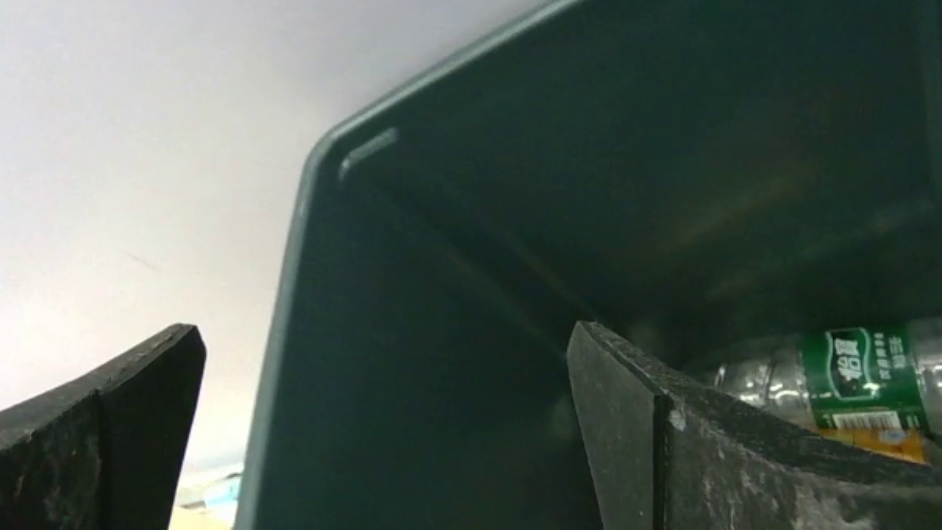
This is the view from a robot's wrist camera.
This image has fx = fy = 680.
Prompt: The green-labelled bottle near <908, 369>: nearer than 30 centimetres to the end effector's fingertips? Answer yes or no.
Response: no

